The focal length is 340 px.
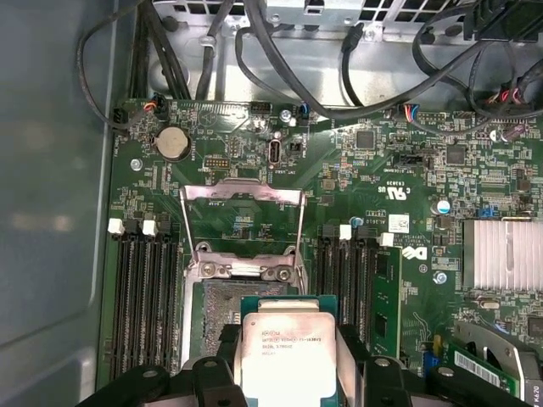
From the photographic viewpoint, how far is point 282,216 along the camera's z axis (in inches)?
8.38

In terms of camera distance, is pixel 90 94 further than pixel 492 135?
No

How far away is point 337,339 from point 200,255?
3.79 inches

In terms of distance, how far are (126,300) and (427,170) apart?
20.6 centimetres

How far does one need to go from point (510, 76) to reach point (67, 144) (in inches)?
10.74

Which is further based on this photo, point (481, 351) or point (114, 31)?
point (114, 31)

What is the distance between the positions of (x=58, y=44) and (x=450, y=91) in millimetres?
237

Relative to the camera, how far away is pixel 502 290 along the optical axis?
20.8 cm

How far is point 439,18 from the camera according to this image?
21.2 cm

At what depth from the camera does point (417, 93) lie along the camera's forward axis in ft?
0.673

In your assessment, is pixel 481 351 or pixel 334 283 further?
pixel 334 283

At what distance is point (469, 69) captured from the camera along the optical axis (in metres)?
0.217

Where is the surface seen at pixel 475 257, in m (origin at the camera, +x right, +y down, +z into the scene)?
(0.123, 0.030, 0.199)

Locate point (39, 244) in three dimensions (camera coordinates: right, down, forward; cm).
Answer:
(-10.7, 1.7, 15.6)

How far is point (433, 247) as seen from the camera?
21.1cm

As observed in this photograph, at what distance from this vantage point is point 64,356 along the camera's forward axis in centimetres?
18.0

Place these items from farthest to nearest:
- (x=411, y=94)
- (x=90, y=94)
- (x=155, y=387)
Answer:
(x=411, y=94) > (x=90, y=94) > (x=155, y=387)

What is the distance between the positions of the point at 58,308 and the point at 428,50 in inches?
11.06

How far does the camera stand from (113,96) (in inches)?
8.47

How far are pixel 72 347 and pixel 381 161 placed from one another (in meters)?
0.213

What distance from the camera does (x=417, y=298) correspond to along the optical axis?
208 millimetres

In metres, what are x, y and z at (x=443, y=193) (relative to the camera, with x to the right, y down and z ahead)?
(0.111, -0.009, 0.213)

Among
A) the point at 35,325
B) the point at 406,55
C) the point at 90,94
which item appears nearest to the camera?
the point at 35,325
